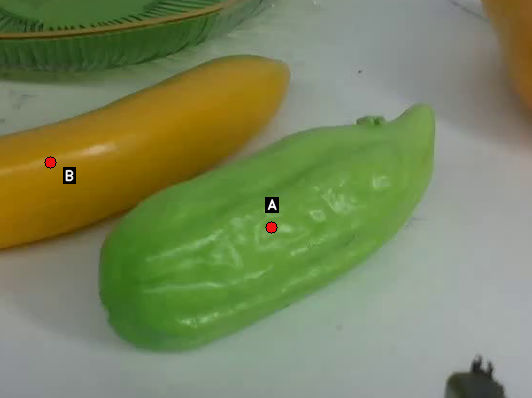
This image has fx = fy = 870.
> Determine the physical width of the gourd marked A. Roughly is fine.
I'd put it at 5 cm.
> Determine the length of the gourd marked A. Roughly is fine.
Roughly 12 cm.
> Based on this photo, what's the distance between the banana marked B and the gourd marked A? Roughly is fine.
I'd say 8 cm.
